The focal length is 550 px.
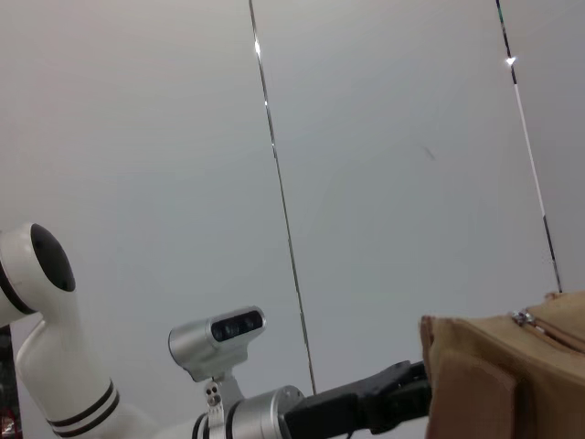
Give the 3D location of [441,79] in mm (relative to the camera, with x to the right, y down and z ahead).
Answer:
(225, -222, 873)

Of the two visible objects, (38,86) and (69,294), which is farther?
(38,86)

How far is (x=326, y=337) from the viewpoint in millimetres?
787

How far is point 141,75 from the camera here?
800 mm

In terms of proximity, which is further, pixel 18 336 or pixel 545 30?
pixel 545 30

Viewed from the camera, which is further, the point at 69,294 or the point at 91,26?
the point at 91,26

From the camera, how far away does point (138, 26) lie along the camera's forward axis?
81.1cm

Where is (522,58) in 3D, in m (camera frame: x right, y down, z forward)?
(0.352, -0.254, 0.879)

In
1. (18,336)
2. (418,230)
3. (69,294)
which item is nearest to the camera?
(69,294)

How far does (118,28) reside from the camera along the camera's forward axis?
0.805 m

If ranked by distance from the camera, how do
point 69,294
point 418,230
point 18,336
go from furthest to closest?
point 418,230, point 18,336, point 69,294

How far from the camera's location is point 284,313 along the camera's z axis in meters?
0.782

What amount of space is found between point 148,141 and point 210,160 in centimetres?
9.0

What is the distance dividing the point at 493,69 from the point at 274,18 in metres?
0.354

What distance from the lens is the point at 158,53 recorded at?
0.809 meters

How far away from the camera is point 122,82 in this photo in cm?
79.4

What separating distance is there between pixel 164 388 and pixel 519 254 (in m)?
0.554

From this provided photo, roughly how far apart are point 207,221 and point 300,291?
0.540 ft

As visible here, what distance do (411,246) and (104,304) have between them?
0.442 m

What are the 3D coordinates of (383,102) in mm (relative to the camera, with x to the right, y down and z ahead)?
(130, -181, 854)

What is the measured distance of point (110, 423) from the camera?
491 millimetres

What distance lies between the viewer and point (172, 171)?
0.785 metres

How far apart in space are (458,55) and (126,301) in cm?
62.4
